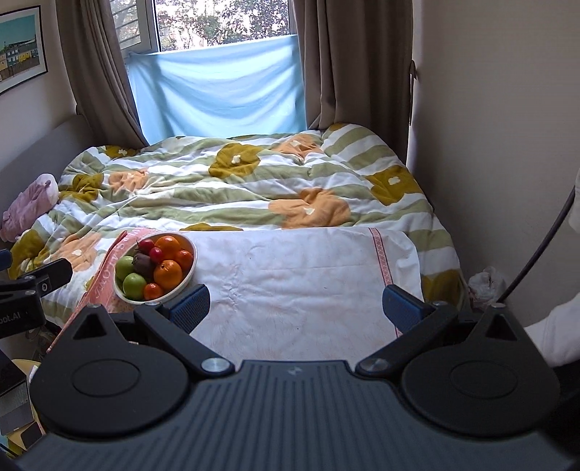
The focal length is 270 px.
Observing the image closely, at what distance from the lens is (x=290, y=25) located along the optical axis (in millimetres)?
1273

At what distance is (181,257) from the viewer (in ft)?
1.646

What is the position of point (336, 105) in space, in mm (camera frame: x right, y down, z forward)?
(218, -600, 1279)

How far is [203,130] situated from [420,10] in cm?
152.6

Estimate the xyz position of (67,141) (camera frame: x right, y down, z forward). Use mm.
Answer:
(-1399, -507, 1181)

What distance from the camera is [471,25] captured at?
0.628 m

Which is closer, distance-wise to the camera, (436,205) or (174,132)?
(436,205)

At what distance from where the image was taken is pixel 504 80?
1.863 feet

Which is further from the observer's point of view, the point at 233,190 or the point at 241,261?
the point at 233,190

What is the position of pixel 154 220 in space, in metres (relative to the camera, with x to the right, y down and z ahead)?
(-0.558, -0.009, 0.991)

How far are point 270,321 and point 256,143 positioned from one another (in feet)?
3.703

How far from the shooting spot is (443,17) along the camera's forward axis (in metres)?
0.785

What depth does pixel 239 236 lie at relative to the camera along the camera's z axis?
60.2 cm

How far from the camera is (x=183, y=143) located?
1391 millimetres

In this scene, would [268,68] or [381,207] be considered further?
[268,68]

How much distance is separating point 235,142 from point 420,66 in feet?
3.484

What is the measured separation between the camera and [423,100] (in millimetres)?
1202

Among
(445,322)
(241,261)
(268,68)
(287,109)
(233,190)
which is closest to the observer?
(445,322)

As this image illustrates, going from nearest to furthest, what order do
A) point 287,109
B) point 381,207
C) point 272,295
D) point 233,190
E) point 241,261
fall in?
point 272,295, point 241,261, point 381,207, point 233,190, point 287,109

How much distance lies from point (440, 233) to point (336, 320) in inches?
20.76

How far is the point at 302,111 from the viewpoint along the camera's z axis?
1.616 meters

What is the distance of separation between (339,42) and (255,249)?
3.663ft

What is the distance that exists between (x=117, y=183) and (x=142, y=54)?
36.93 inches
